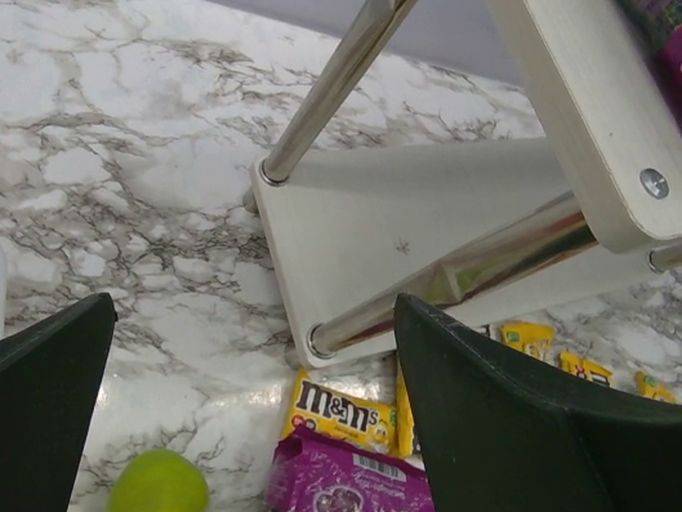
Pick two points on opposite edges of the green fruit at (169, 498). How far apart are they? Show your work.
Real size ≈ 6.9 cm
Endpoints: (110, 498), (208, 498)
Apparent size = 208 − 110 = 98 px
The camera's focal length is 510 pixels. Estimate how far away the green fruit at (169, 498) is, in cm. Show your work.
Depth = focal length × real size ÷ apparent size = 510 × 6.9 ÷ 98 = 35.9 cm
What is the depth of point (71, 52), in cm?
51.8
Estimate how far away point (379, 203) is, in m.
0.50
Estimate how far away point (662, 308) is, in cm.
67.5
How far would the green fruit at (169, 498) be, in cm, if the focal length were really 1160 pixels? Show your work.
Depth = focal length × real size ÷ apparent size = 1160 × 6.9 ÷ 98 = 81.7 cm
